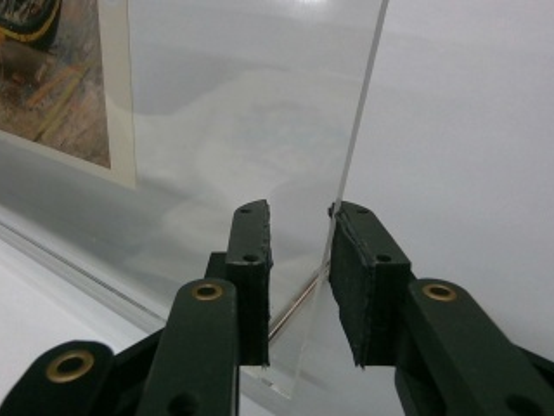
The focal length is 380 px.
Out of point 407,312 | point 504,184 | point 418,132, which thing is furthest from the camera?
point 418,132

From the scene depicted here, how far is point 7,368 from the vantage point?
162mm

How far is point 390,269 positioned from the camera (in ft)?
0.248

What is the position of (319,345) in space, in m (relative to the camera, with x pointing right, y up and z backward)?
(0.017, -0.055, -0.150)

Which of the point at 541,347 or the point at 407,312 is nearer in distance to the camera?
the point at 407,312

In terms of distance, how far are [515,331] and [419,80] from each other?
0.184 m

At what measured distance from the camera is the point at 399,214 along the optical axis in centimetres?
19.5

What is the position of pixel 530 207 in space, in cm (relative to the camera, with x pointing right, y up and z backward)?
(12.7, 0.0, -19.1)

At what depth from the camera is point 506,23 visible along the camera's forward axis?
1.020 feet

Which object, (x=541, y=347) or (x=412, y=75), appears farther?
(x=412, y=75)

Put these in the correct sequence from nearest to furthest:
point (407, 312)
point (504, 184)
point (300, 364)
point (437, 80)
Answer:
point (407, 312) < point (300, 364) < point (504, 184) < point (437, 80)

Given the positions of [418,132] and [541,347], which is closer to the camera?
[541,347]

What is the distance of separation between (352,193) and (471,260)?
67 mm

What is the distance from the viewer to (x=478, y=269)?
0.171 metres

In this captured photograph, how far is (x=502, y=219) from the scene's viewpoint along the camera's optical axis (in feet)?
0.616

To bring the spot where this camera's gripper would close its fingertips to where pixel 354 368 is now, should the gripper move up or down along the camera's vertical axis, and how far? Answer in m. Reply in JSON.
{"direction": "down", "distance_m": 0.056}

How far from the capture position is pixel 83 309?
17.9 centimetres

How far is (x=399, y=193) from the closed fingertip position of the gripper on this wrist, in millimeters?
110

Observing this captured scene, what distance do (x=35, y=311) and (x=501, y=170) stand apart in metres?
0.254

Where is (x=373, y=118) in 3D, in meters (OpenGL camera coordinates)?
(0.063, 0.058, -0.247)

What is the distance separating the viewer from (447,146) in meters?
0.225

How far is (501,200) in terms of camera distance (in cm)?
19.5

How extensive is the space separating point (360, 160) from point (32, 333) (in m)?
0.193

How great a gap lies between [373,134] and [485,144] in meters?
0.064

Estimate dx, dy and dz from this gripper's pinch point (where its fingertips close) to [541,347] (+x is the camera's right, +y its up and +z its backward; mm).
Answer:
(96, -47, -34)

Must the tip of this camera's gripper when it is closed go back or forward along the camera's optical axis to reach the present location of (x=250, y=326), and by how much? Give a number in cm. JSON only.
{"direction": "back", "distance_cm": 3.4}

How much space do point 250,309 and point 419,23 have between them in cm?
33.1
